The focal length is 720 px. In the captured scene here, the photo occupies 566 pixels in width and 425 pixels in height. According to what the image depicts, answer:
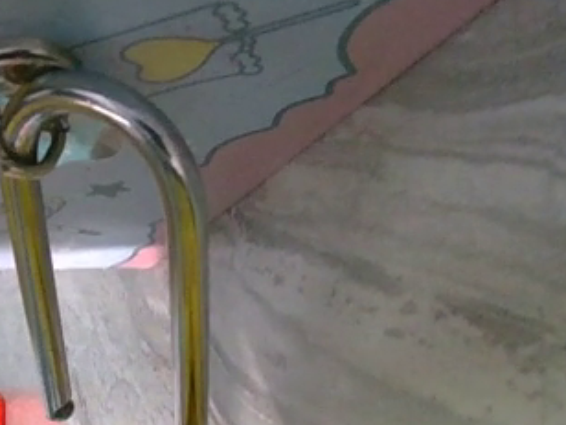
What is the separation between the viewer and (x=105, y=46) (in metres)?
0.069

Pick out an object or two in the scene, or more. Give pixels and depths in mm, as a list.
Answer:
- padlock (190, 300): 76 mm

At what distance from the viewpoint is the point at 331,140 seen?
3.95 inches

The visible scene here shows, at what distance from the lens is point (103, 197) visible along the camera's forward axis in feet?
0.354

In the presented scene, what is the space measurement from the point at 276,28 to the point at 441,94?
21mm

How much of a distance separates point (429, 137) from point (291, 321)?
38mm

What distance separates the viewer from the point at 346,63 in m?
0.082

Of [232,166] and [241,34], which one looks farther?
[232,166]

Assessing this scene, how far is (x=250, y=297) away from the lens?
119 mm

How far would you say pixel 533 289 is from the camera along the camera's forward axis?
0.070 meters

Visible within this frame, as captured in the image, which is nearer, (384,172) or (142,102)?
(142,102)

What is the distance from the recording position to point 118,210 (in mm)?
115

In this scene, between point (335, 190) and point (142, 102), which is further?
point (335, 190)

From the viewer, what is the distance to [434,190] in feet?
0.272

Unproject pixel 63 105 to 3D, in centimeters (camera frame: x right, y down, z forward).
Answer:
(-2.0, -1.0, 6.5)

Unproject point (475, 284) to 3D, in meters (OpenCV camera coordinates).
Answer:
(0.020, 0.008, 0.077)

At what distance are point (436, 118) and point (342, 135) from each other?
0.018m

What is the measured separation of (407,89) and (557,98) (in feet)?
0.069
